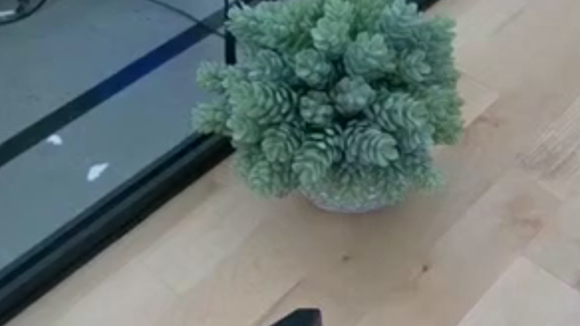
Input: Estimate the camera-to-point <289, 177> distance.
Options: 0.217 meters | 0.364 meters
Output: 0.364 meters
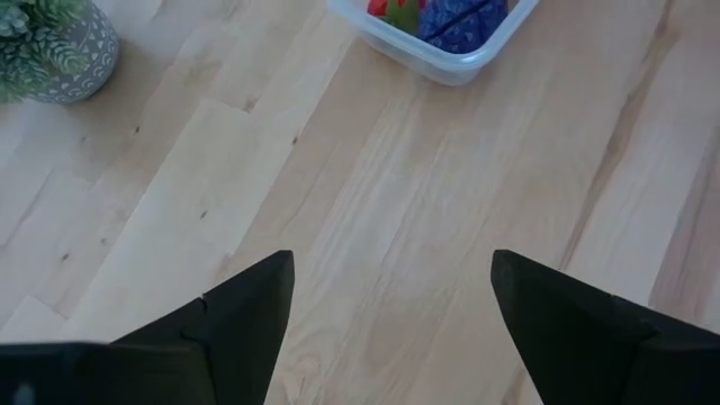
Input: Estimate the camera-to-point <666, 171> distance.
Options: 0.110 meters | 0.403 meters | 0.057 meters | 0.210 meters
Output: 0.210 meters
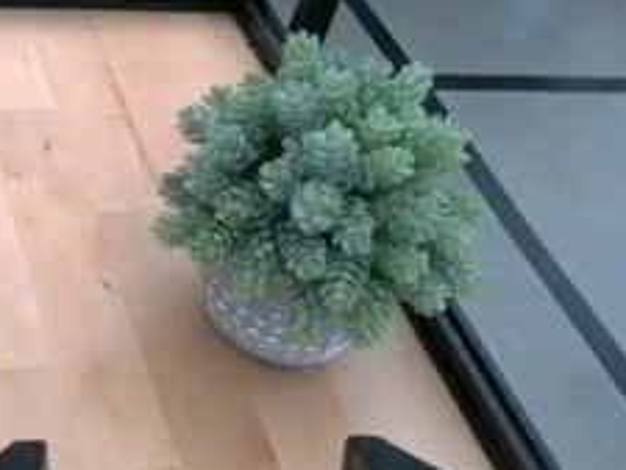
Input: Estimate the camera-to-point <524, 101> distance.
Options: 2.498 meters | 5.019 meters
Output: 2.498 meters
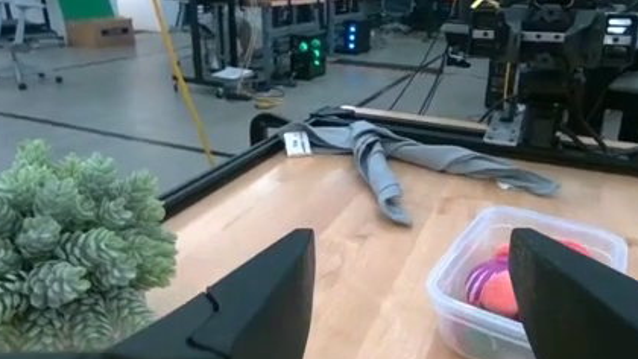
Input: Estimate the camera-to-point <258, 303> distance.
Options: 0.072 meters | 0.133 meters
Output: 0.072 meters
